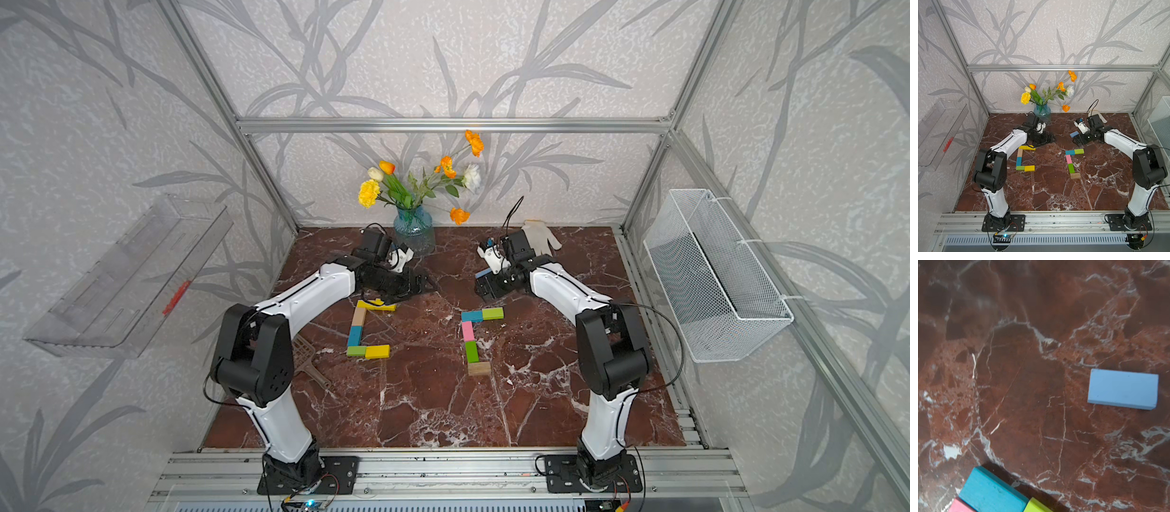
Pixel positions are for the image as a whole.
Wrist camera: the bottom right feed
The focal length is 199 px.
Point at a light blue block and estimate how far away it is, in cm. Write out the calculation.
Location: (1123, 389)
Edge pixels: (1089, 386), (1158, 392)
Size in the image = √((1158 - 1089)² + (392 - 386)²) = 69 px
Physical size ≈ 6.1 cm
Distance from the camera = focal length × physical size / size in the image = 199 × 6.1 / 69 = 17.6 cm
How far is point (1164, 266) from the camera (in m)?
0.214
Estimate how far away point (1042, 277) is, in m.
0.233
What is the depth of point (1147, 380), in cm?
18.2
